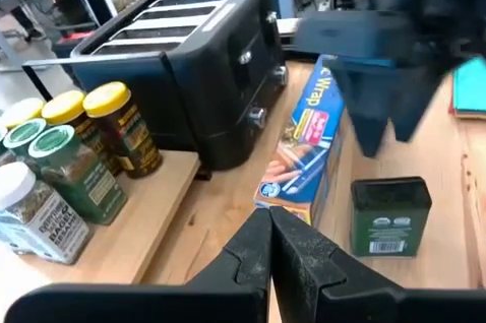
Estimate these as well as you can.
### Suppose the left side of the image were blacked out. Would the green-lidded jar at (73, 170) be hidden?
yes

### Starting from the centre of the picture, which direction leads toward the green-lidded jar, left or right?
left

